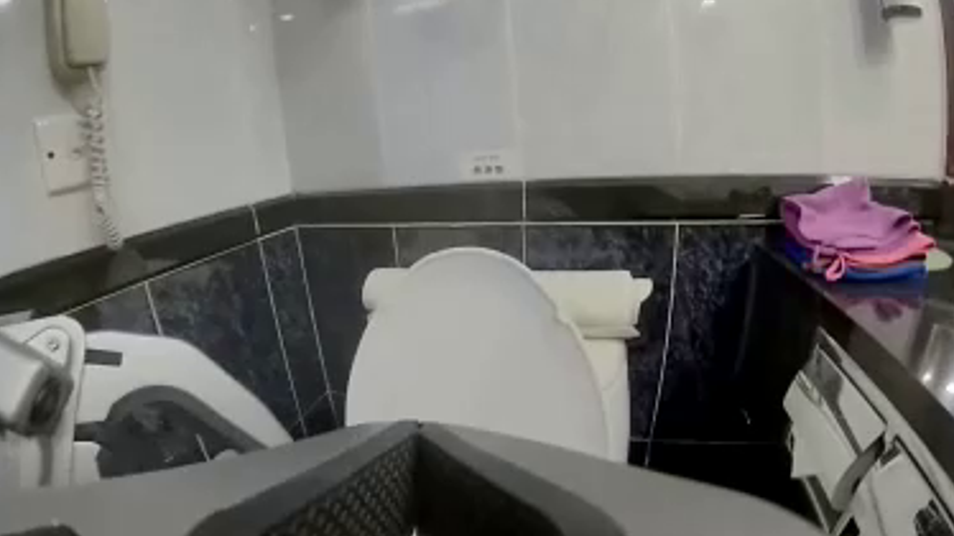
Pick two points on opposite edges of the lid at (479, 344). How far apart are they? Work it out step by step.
Actual span ≈ 26.6 cm
Endpoints: (366, 329), (584, 358)
Span in pixels = √((584 - 366)² + (358 - 329)²) = 220 px
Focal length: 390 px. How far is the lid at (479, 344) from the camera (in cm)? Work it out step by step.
Depth = focal length × actual span / span in pixels = 390 × 26.6 / 220 = 47.2 cm
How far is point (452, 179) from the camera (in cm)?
61.8
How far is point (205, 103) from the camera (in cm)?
56.0
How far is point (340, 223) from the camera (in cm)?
72.5
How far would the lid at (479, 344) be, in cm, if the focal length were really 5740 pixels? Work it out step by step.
Depth = focal length × actual span / span in pixels = 5740 × 26.6 / 220 = 694.0 cm
